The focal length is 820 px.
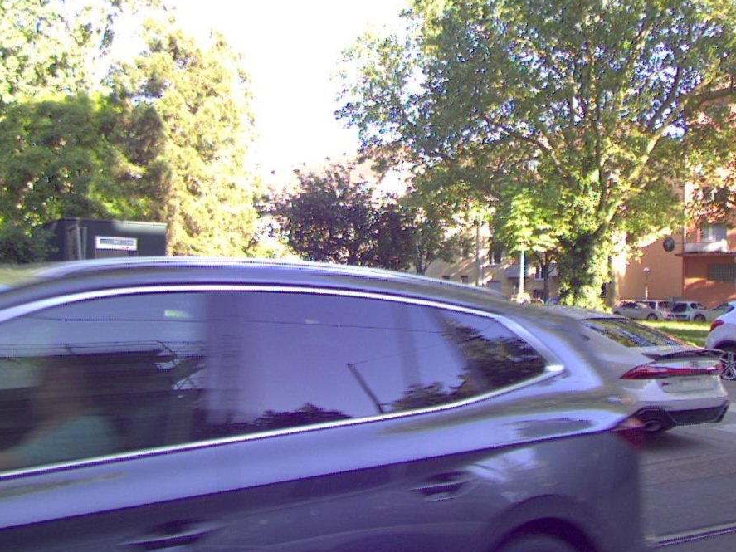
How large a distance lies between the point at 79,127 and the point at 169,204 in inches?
220

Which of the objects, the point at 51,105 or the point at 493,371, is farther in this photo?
the point at 51,105

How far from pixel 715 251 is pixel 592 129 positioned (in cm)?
2892

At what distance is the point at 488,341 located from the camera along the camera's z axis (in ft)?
9.51

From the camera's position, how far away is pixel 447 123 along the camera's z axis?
4213 cm

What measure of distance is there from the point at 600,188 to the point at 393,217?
15.0 meters

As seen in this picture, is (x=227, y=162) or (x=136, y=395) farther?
(x=227, y=162)

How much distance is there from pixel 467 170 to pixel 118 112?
60.9 feet

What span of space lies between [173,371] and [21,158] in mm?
38994

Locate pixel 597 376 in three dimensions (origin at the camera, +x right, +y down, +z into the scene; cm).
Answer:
(88, 37, 318)

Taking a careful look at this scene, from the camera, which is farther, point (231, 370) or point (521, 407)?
point (521, 407)

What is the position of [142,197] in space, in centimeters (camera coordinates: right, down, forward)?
(-1045, -351, 3732)

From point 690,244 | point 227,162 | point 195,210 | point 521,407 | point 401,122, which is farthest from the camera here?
point 690,244

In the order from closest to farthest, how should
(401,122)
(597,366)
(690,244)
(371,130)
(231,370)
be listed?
(231,370), (597,366), (401,122), (371,130), (690,244)

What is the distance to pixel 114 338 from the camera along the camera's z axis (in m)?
2.09

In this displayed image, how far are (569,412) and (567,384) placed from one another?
0.61 feet

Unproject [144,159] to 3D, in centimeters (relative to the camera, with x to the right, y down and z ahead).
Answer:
(-1043, -519, 3758)

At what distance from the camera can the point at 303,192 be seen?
47811 millimetres

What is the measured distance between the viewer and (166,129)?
41252 millimetres

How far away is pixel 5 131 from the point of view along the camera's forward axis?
40.4 m

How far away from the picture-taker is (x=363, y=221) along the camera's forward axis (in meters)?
51.1

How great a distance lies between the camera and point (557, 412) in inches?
115

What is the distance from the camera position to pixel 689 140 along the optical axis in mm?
39860
